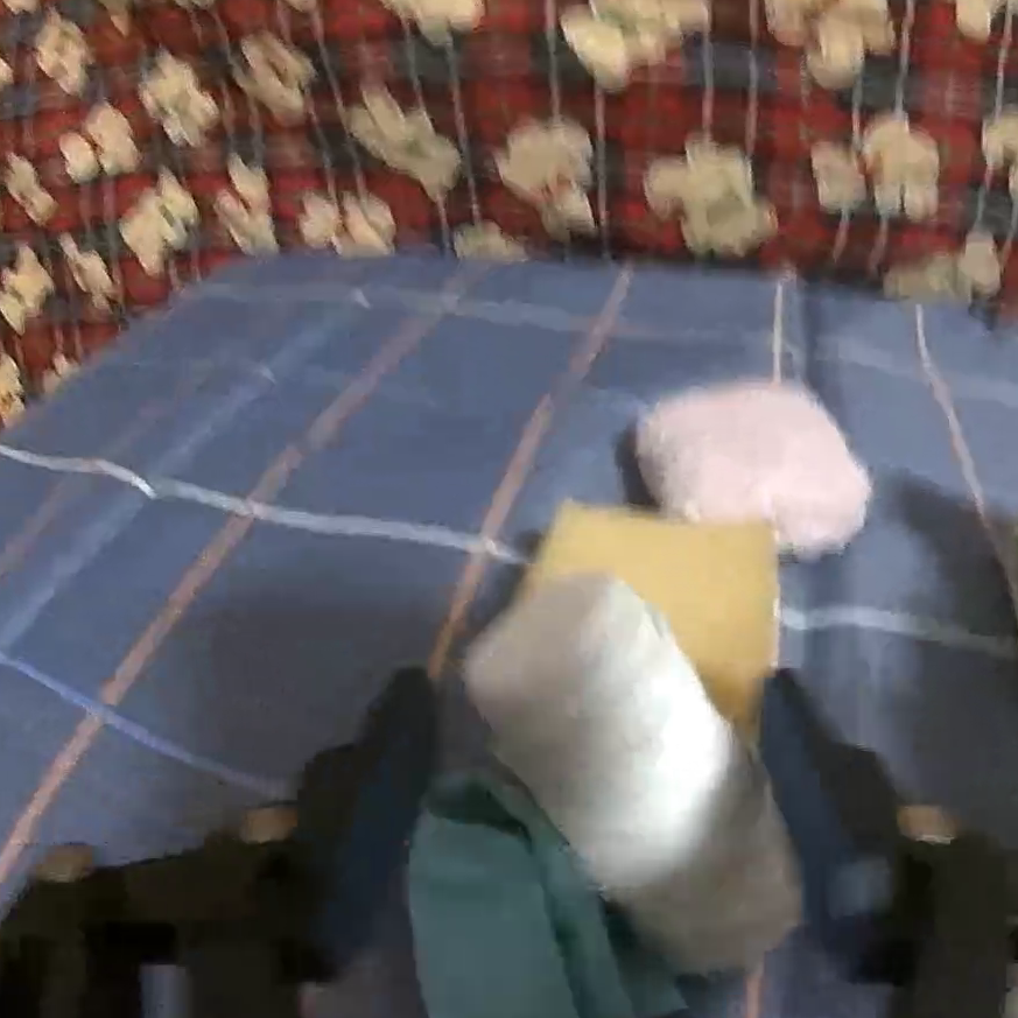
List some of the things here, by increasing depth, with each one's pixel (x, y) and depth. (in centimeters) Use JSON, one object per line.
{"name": "white sponge", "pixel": [583, 690], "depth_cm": 10.1}
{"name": "yellow sponge", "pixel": [715, 585], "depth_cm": 16.1}
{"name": "pink sponge", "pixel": [743, 450], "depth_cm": 21.8}

